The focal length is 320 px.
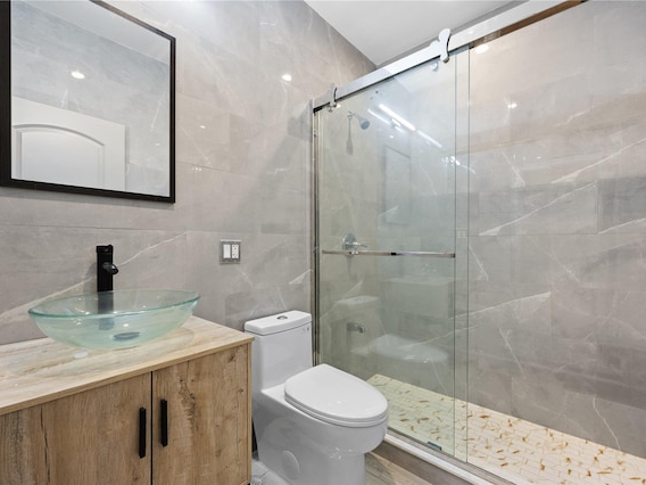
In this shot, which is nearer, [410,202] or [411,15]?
[410,202]

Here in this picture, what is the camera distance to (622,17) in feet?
5.40

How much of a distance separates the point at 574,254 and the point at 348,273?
1303 mm

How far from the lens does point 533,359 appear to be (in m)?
1.90

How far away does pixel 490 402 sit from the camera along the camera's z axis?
6.66 ft

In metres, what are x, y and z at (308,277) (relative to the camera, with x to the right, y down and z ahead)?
(-0.09, 0.22, 2.03)

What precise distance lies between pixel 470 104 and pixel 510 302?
4.36 ft

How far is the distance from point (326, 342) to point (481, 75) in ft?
6.71

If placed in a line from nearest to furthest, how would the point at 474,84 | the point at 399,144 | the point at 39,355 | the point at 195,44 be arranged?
the point at 39,355 → the point at 195,44 → the point at 399,144 → the point at 474,84

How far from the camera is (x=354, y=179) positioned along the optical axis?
6.51 ft

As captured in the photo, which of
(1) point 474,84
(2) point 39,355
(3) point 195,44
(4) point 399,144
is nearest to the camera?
(2) point 39,355

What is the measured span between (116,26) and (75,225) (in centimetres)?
79

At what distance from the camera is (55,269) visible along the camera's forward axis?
3.68 feet

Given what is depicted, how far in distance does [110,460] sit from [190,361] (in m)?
0.28

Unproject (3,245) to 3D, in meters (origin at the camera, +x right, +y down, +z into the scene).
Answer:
(-1.02, 0.01, 1.03)

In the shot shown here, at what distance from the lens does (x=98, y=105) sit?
3.96 feet

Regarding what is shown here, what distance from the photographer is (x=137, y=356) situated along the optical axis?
93 cm

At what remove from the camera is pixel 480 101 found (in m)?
2.09

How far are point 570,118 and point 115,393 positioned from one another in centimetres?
244

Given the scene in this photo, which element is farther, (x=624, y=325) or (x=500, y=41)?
(x=500, y=41)

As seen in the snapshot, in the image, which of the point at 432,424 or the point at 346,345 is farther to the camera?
the point at 346,345

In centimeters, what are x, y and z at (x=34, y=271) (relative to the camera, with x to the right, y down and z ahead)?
(-97, 10, 109)

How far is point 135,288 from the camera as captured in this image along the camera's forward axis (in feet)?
4.23
